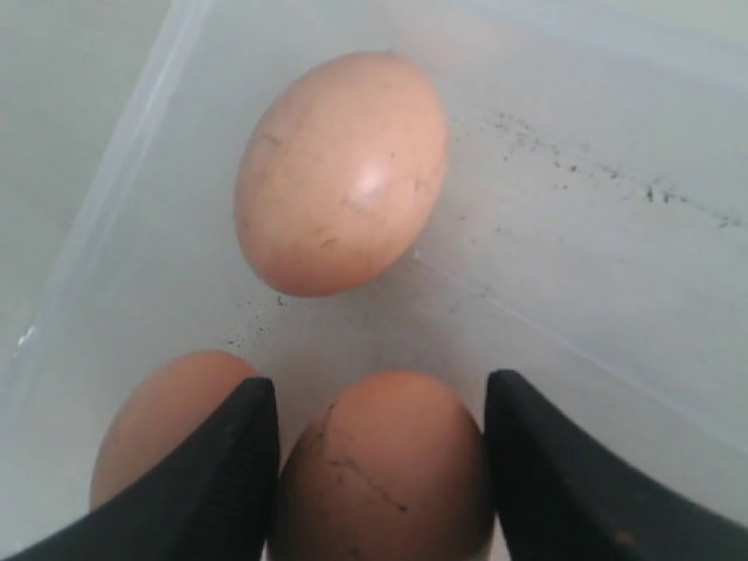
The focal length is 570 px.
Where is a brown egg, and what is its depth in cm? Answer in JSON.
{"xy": [344, 164], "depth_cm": 11.3}
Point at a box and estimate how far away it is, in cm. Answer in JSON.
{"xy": [577, 262], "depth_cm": 13.2}
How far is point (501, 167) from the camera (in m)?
0.142
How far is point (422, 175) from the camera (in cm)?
11.9
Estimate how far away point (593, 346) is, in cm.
12.9
